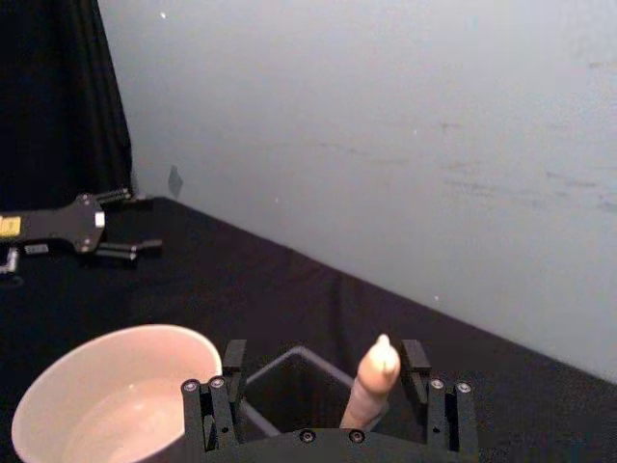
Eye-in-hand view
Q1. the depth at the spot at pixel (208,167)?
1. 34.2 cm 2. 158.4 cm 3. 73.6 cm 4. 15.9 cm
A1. 3. 73.6 cm

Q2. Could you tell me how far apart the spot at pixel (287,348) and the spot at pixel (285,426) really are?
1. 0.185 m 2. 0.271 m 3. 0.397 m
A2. 1. 0.185 m

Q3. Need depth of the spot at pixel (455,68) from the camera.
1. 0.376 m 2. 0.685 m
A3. 1. 0.376 m

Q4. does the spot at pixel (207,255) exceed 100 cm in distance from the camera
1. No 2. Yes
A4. 1. No

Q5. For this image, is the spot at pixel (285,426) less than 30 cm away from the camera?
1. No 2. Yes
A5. 2. Yes

